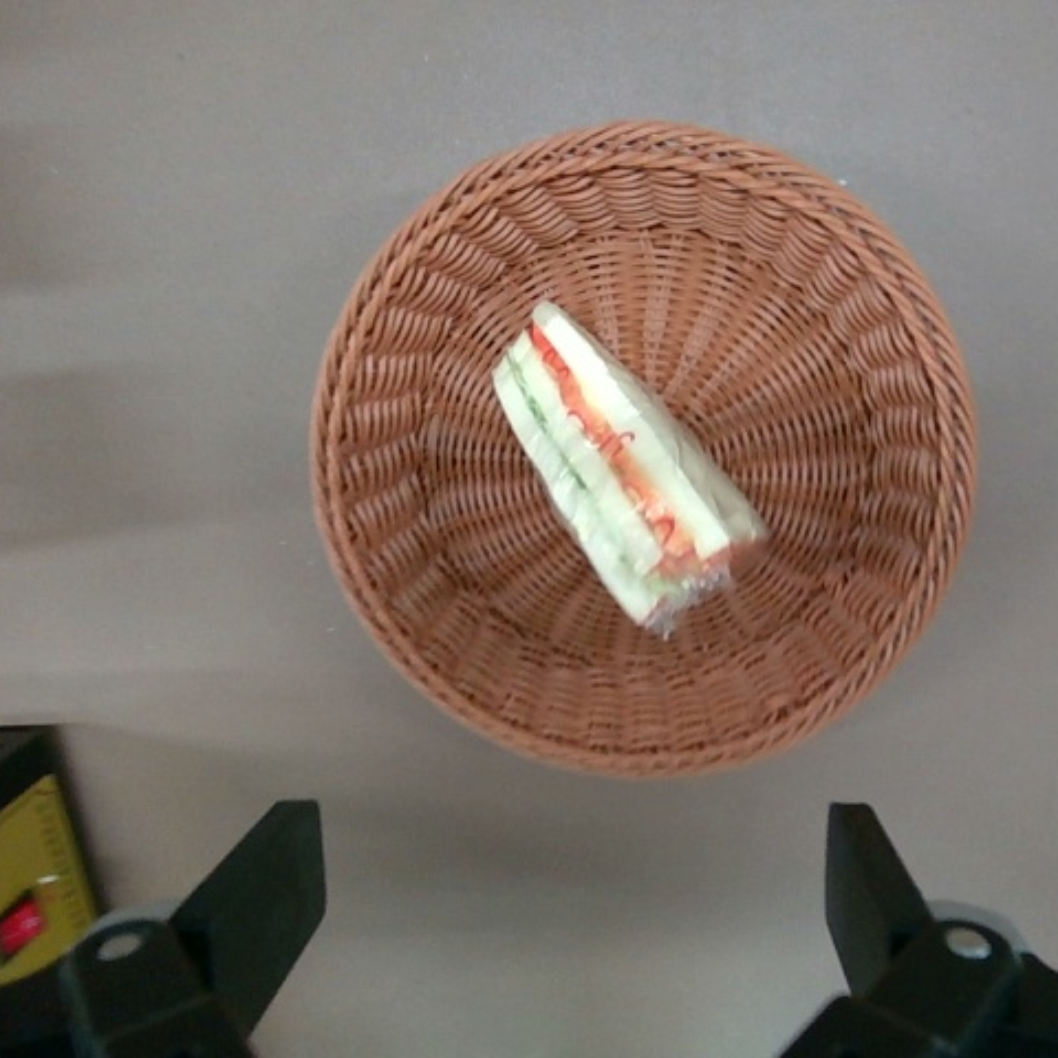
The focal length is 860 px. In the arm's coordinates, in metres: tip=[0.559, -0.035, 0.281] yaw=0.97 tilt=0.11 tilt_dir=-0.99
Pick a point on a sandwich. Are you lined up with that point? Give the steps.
Sandwich: pixel (622, 492)
Going straight down, the gripper lands at: (626, 569)
Error right in the picture: about -0.003 m
Error up in the picture: about 0.025 m
Picture right, in the arm's axes = (cos(yaw), sin(yaw)) = (cos(0.97), sin(0.97)) = (0.565, 0.825)
Picture up, in the arm's axes = (-sin(yaw), cos(yaw)) = (-0.825, 0.565)
Move = error right * picture right + error up * picture up = -0.003 * (0.565, 0.825) + 0.025 * (-0.825, 0.565) = (-0.022, 0.012) m
Target = tip + move = (0.559, -0.035) + (-0.022, 0.012) = (0.537, -0.023) m
Distance to move = sqrt((-0.022)^2 + 0.012^2) = 0.025 m
Lined up (within 0.02 m)? 0.025 >= 0.02, so no
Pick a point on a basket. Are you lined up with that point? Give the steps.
Basket: pixel (408, 574)
Going straight down, the gripper lands at: (626, 569)
Error right in the picture: about -0.112 m
Error up in the picture: about -0.031 m
Picture right, in the arm's axes = (cos(yaw), sin(yaw)) = (cos(0.97), sin(0.97)) = (0.565, 0.825)
Picture up, in the arm's axes = (-sin(yaw), cos(yaw)) = (-0.825, 0.565)
Move = error right * picture right + error up * picture up = -0.112 * (0.565, 0.825) + (-0.031) * (-0.825, 0.565) = (-0.038, -0.110) m
Target = tip + move = (0.559, -0.035) + (-0.038, -0.110) = (0.521, -0.145) m
Distance to move = sqrt((-0.038)^2 + (-0.110)^2) = 0.116 m
Lined up (within 0.02 m)? 0.116 >= 0.02, so no
